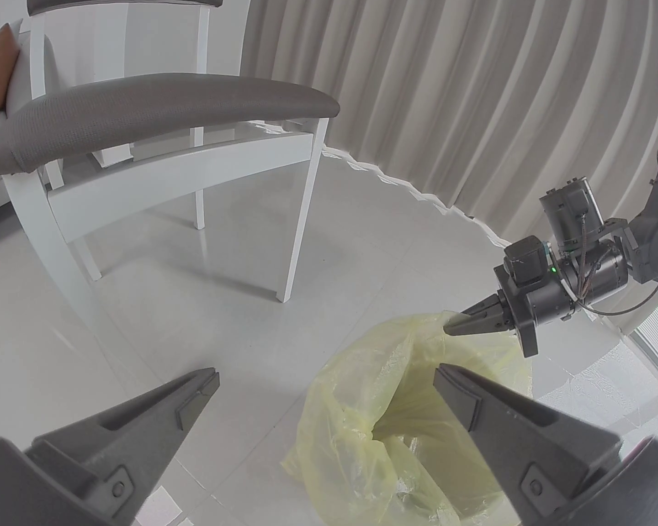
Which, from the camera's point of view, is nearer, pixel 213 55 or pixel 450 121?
pixel 450 121

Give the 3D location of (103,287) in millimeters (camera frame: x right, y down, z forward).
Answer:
(-552, 66, 436)

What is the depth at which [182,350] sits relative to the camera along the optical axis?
0.412 metres

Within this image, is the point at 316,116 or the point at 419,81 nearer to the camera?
the point at 316,116

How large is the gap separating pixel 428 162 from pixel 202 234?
1.206m

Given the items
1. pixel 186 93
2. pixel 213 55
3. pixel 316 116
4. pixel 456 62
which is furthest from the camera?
pixel 213 55

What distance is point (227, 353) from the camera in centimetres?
43.9

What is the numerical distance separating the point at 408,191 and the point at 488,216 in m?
0.506

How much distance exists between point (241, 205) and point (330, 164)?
74.9 cm

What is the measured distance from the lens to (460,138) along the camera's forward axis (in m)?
1.073

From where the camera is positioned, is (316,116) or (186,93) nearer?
(186,93)

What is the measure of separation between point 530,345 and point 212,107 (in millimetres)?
359

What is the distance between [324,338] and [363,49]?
153.3cm

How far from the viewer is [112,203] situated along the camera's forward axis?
13.9 centimetres

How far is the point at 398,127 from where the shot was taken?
1209mm

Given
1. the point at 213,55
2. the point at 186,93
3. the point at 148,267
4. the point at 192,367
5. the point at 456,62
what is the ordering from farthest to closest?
the point at 213,55, the point at 456,62, the point at 148,267, the point at 192,367, the point at 186,93

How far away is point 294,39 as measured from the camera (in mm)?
1204

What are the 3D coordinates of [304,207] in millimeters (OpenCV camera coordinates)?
(-43, -96, 403)

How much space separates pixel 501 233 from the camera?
3.823 feet

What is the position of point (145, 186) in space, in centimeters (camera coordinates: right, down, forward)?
(-15.2, -6.2, 15.7)

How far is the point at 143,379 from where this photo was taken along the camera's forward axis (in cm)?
34.5

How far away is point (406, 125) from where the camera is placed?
1.160 meters

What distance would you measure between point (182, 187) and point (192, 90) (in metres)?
0.088
